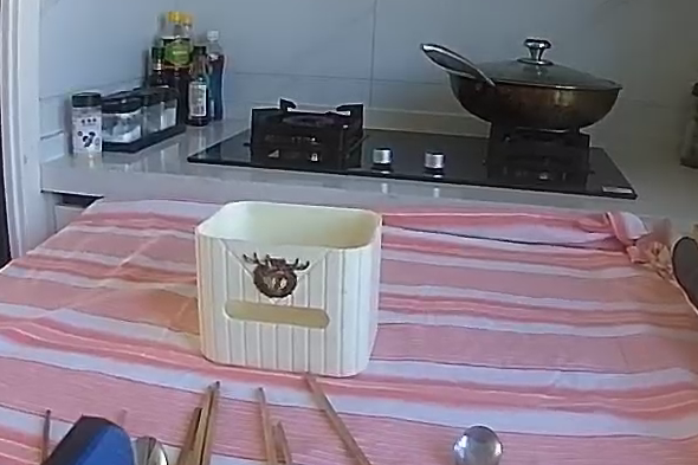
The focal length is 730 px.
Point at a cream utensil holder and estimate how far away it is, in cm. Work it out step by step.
Pixel: (288, 276)
Opposite edges: (197, 281), (378, 295)
Span in the image = sqrt((378 - 197)^2 + (295 - 281)^2) = 182 px
Actual span ≈ 16.5 cm
Depth = focal length * actual span / span in the image = 730 * 16.5 / 182 = 66.2 cm
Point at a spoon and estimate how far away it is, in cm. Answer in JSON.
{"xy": [478, 452], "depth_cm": 51.9}
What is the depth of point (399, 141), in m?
1.440
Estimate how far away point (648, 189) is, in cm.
122.2
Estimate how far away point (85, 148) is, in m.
1.181
